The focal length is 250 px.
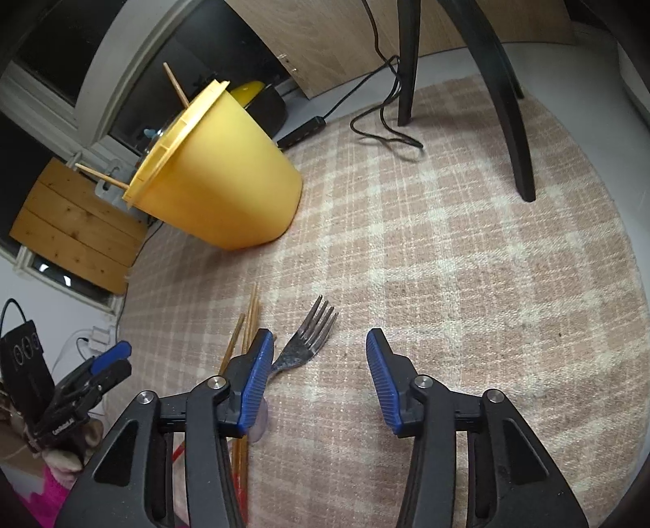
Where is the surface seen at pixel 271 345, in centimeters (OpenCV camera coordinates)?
(-2.3, 3.5, 11.2)

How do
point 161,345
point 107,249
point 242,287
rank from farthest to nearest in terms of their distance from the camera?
point 107,249 > point 161,345 > point 242,287

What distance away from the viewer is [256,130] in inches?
7.57

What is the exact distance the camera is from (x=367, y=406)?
0.442 ft

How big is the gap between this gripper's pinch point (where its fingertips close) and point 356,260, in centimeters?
7.4

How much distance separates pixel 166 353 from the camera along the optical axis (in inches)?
11.43

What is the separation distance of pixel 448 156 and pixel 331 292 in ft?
0.482

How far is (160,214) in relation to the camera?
0.654 ft

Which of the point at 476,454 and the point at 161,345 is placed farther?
the point at 161,345

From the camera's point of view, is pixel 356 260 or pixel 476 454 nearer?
pixel 476 454

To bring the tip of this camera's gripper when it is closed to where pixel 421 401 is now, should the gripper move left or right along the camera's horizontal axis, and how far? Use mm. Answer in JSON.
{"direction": "right", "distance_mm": 32}

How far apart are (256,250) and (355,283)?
0.125 meters

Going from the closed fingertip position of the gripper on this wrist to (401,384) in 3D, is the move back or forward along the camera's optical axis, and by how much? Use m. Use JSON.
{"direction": "back", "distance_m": 0.052}

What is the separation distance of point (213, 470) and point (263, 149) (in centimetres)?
22.0

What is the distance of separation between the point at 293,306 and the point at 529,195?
0.648 ft

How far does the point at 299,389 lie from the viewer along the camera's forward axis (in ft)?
0.540

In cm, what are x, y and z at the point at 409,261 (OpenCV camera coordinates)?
(5.9, -0.6, 15.9)

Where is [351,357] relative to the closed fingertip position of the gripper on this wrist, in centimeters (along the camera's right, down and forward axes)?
(1.9, 2.0, 2.6)

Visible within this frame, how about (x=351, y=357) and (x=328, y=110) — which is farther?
(x=328, y=110)

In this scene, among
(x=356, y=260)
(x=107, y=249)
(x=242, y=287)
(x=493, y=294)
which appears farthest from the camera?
(x=107, y=249)

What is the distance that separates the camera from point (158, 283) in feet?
1.301

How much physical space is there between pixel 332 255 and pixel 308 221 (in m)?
0.050

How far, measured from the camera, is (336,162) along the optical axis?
0.243 m

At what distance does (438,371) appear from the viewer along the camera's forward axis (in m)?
0.121

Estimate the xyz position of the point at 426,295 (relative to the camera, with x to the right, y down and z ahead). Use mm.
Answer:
(65, 16, 144)

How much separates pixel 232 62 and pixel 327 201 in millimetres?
468

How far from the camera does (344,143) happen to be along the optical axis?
250 millimetres
